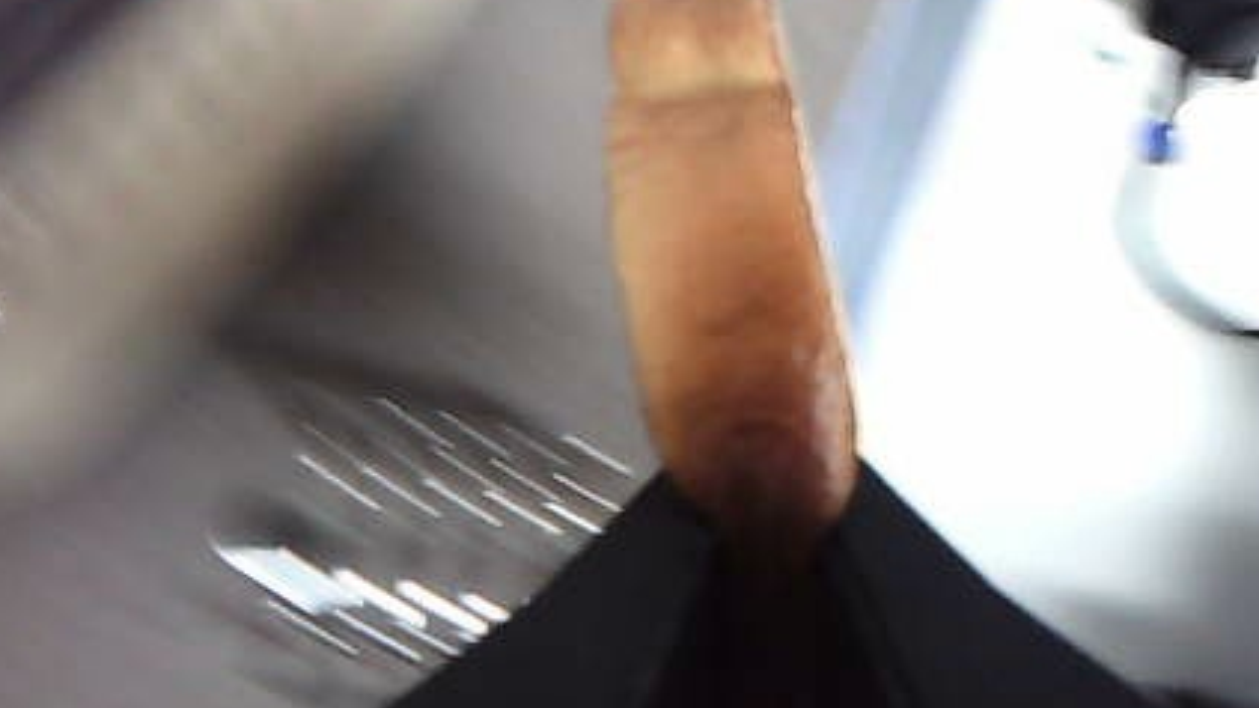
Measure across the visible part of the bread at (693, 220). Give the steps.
Actual span ≈ 1.6 cm
Endpoints: (613, 236), (811, 197)
Span in the image = √((811 - 613)² + (236 - 197)²) = 202 px
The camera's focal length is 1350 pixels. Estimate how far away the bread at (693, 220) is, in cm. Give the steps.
Distance from the camera = focal length × actual span / span in the image = 1350 × 1.6 / 202 = 10.7 cm
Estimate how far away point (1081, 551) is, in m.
0.473
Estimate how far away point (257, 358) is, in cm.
42.9
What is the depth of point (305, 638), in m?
0.409
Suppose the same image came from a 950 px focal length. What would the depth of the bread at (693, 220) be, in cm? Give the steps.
Distance from the camera = focal length × actual span / span in the image = 950 × 1.6 / 202 = 7.5 cm
